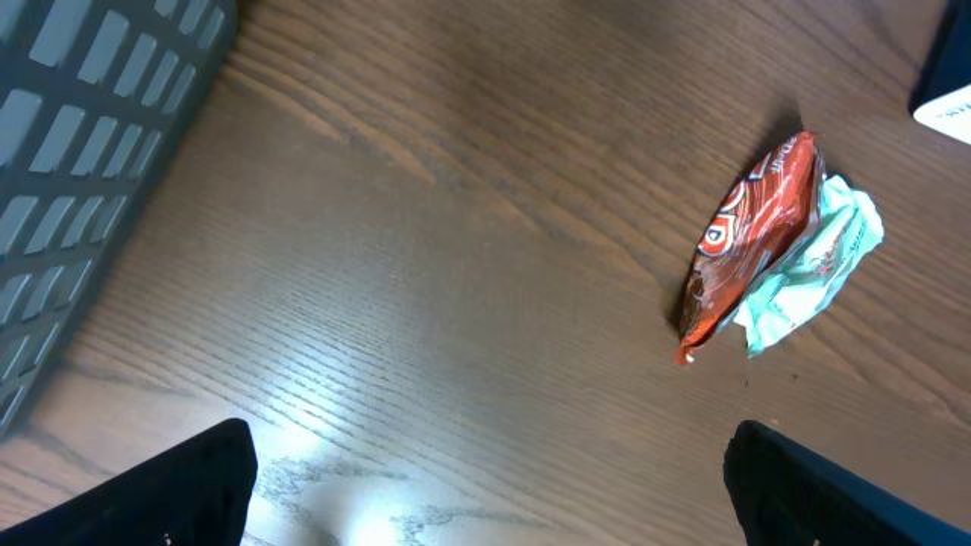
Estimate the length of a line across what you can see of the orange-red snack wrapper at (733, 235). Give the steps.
Actual span ≈ 4.6 cm
Edges: (714, 217), (767, 267)
Apparent span = sqrt((767 - 714)^2 + (267 - 217)^2) = 73 px
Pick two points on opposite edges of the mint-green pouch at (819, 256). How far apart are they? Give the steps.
Actual span ≈ 12.5 cm
Edges: (750, 355), (864, 194)
Apparent span = sqrt((864 - 750)^2 + (355 - 194)^2) = 197 px
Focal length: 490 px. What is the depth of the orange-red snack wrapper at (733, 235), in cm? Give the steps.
Distance = focal length * actual span / apparent span = 490 * 4.6 / 73 = 30.9 cm
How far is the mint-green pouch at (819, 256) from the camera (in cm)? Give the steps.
Distance = focal length * actual span / apparent span = 490 * 12.5 / 197 = 31.1 cm
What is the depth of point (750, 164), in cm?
33.5
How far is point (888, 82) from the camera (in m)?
0.342
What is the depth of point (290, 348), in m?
0.309
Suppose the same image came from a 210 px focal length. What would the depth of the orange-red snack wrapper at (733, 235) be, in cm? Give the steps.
Distance = focal length * actual span / apparent span = 210 * 4.6 / 73 = 13.2 cm
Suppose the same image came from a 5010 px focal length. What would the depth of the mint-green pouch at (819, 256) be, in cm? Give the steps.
Distance = focal length * actual span / apparent span = 5010 * 12.5 / 197 = 317.9 cm
